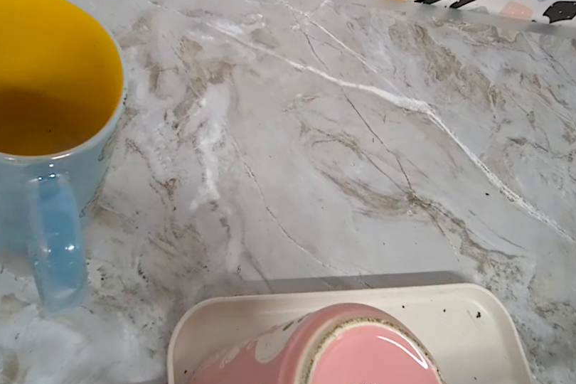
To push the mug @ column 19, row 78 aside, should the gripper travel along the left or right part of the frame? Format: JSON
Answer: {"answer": "left"}
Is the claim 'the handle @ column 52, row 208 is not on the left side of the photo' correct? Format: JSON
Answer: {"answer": "no"}
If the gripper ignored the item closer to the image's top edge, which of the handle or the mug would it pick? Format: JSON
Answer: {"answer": "the handle"}
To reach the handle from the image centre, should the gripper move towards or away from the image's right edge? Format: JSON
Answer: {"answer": "away from"}
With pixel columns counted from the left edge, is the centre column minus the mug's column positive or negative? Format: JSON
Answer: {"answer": "positive"}
